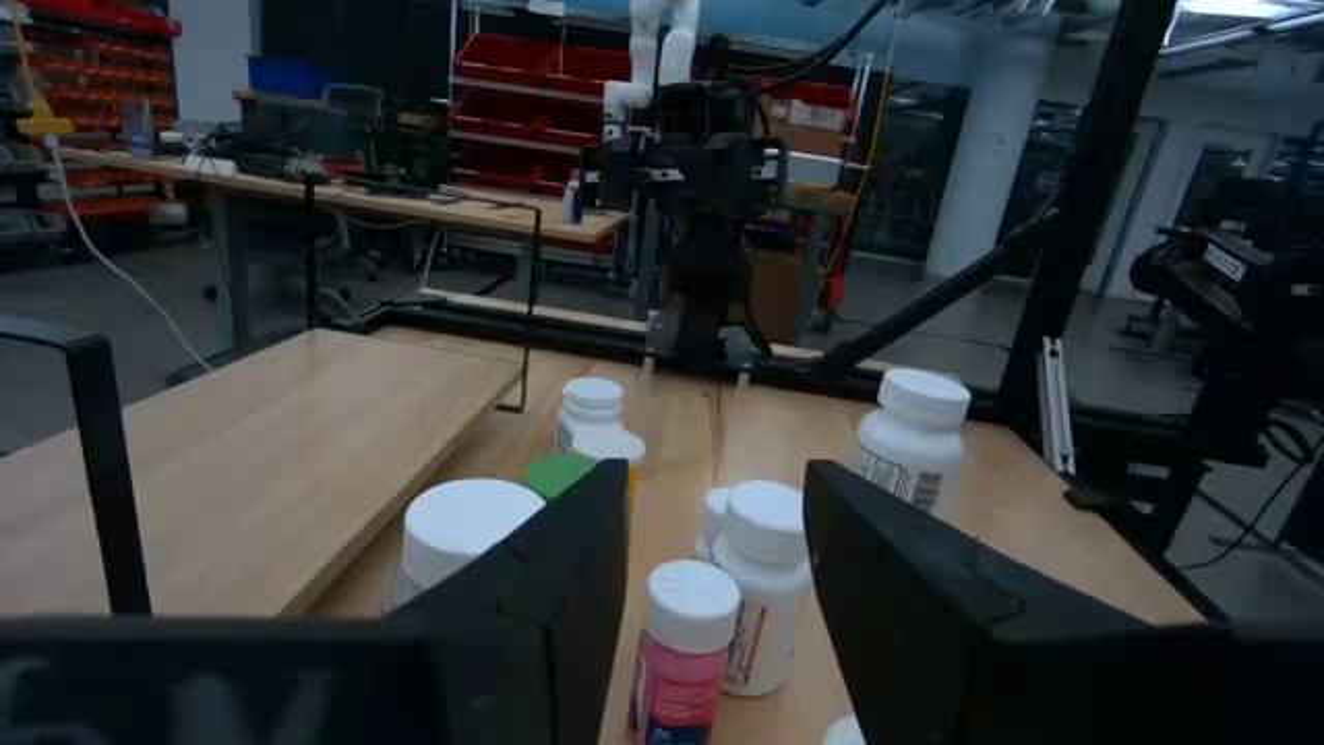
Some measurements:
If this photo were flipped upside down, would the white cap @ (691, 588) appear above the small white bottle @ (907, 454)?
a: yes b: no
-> a
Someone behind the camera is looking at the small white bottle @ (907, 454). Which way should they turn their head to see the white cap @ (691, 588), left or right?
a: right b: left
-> b
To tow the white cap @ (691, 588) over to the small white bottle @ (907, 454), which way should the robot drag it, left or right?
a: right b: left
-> a
